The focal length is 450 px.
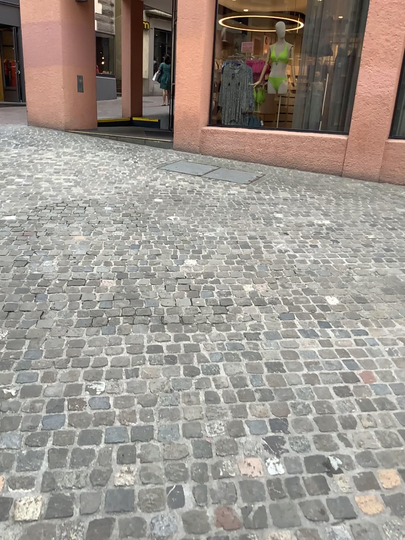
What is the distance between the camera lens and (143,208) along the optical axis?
4.61 meters

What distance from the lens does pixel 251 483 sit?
67.9 inches

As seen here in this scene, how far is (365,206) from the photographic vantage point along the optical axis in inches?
193

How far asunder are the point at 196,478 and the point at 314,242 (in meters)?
2.64

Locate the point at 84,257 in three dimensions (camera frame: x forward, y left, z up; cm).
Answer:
(350, 92, 5)

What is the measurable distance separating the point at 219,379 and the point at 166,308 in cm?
77

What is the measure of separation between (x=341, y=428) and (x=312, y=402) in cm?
18

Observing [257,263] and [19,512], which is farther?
[257,263]

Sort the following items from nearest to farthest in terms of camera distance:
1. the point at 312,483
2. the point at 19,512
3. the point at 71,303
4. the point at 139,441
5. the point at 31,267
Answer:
the point at 19,512
the point at 312,483
the point at 139,441
the point at 71,303
the point at 31,267

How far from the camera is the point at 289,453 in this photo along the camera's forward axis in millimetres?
1851

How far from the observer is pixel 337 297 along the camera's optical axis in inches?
121

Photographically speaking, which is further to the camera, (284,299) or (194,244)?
(194,244)

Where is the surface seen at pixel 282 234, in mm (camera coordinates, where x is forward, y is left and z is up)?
(4117, -743, 275)

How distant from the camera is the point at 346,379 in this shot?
2.30 m

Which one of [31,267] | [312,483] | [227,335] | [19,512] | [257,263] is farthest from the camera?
[257,263]

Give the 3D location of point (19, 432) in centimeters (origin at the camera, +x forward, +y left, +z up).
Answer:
(187, 76, -70)

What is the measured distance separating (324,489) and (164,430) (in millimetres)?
685

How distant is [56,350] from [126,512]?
1.07m

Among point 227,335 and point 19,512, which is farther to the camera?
point 227,335

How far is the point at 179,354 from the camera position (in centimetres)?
245

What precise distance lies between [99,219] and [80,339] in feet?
6.41

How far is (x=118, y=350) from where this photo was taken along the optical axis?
2459 mm

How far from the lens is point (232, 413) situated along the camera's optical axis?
6.71ft
